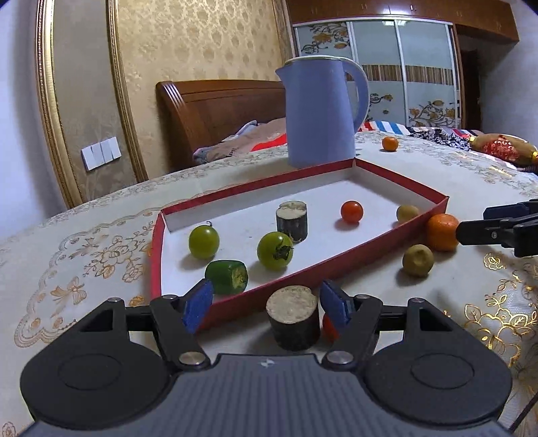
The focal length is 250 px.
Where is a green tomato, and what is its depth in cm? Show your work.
Location: (275, 248)
Opposite edges: (275, 231), (275, 270)
Apparent span = 270 - 231 = 39 px
Actual span: about 3.5 cm
Distance = focal length * actual span / apparent span = 250 * 3.5 / 39 = 22.4 cm
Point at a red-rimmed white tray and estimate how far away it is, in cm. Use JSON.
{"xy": [344, 254], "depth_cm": 19.0}
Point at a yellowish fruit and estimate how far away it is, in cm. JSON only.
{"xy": [417, 261], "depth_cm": 18.6}
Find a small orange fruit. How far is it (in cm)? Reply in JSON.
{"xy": [441, 226], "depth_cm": 20.8}
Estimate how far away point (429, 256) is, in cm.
18.5
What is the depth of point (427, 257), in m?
0.184
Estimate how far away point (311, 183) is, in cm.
37.9
